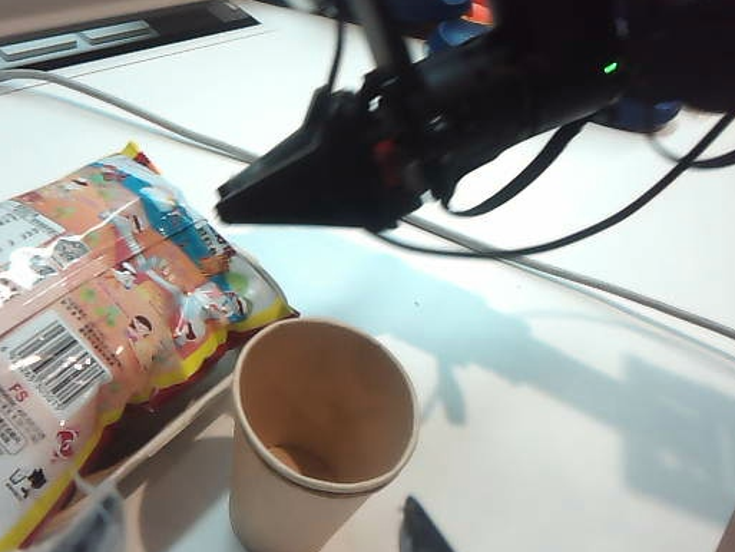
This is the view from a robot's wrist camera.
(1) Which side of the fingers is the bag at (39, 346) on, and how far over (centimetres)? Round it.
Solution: Left 10 centimetres
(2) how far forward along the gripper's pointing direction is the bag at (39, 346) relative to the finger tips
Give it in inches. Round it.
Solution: 5 inches
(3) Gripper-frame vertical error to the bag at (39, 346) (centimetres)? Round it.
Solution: Down 7 centimetres
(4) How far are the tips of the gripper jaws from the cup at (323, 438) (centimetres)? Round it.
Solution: 23 centimetres
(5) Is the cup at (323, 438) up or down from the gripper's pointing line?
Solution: Down
